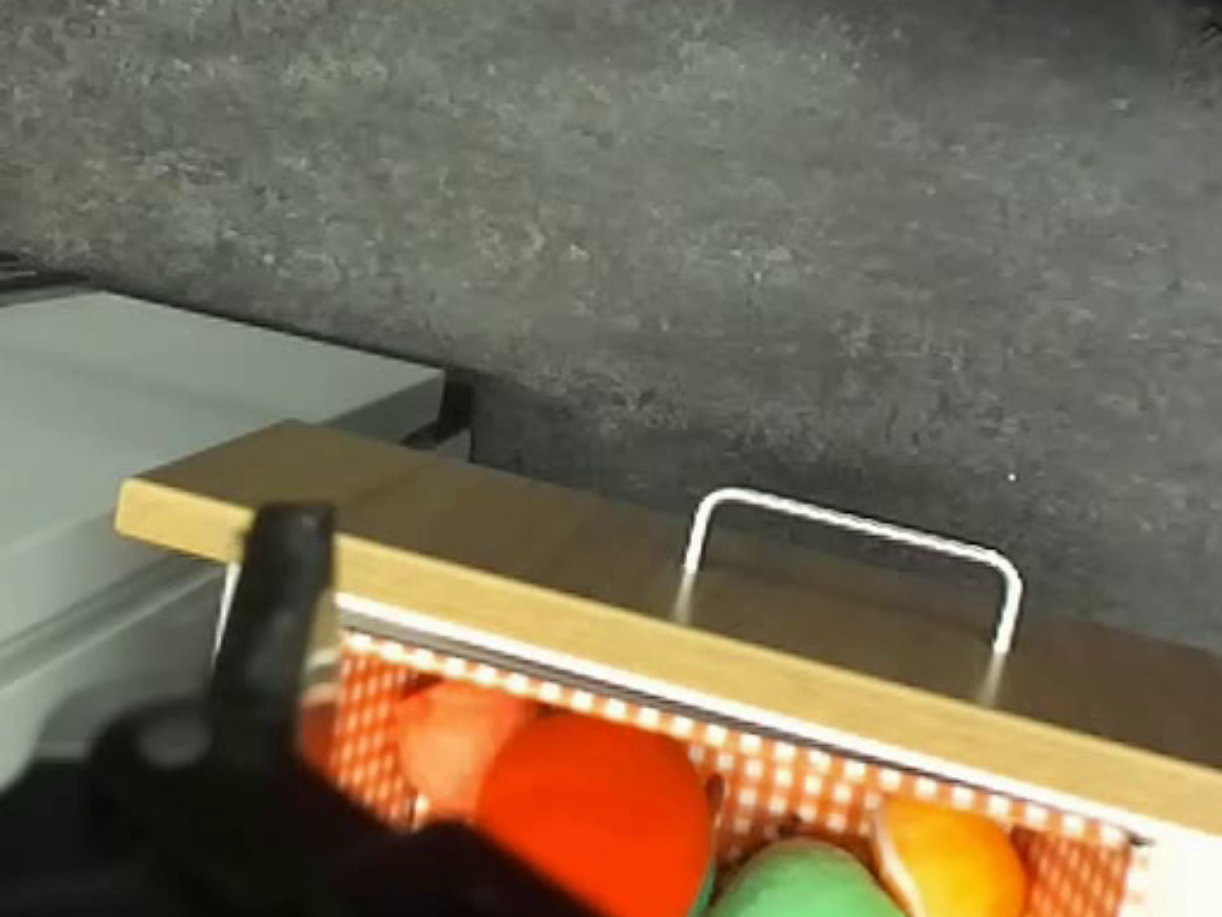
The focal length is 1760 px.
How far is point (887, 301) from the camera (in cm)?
133.6
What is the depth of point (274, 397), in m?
1.086
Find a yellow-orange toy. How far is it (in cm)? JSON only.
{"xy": [954, 872], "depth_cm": 56.7}
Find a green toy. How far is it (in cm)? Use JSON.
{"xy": [807, 910], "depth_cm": 57.3}
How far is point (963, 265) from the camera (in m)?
1.320
